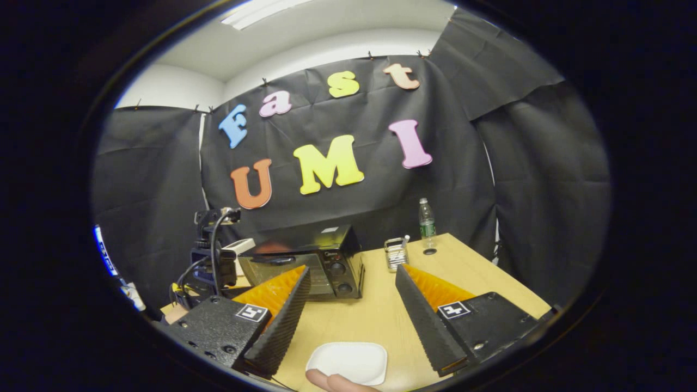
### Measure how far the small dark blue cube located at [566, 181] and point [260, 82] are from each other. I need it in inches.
no small dark blue cube in view

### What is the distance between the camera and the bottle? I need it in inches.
24.3 inches

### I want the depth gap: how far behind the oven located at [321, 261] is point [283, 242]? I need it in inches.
4.9 inches

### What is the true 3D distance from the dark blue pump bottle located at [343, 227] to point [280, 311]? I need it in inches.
dark blue pump bottle not found

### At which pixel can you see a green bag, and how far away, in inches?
not in this picture

